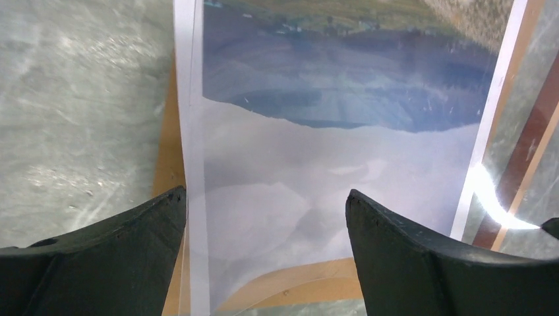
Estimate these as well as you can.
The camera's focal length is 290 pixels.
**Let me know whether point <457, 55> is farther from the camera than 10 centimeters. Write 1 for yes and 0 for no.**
1

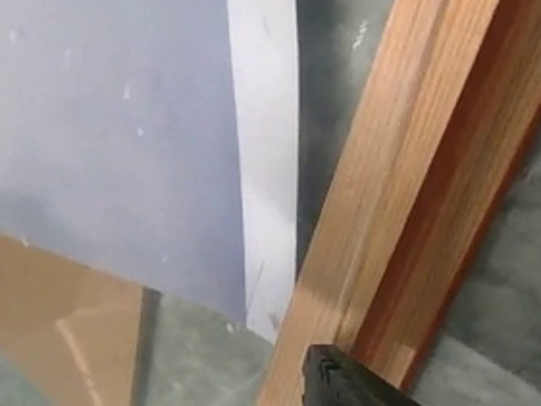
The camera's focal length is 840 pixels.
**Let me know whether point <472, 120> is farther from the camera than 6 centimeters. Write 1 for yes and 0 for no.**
1

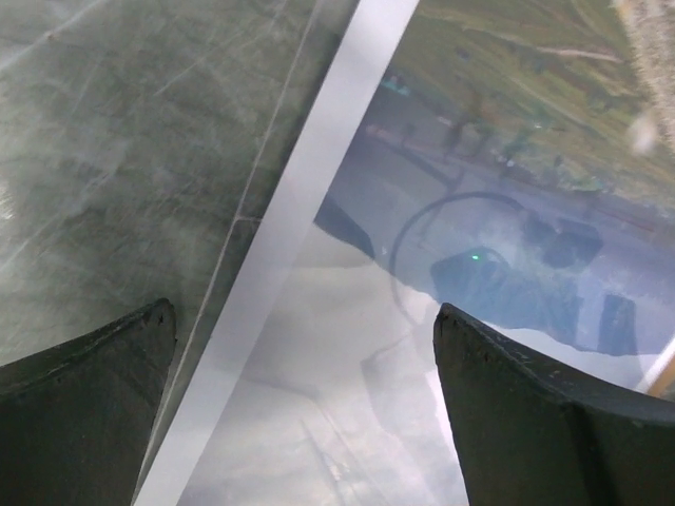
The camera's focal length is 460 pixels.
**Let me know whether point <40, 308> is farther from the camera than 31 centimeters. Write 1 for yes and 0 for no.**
0

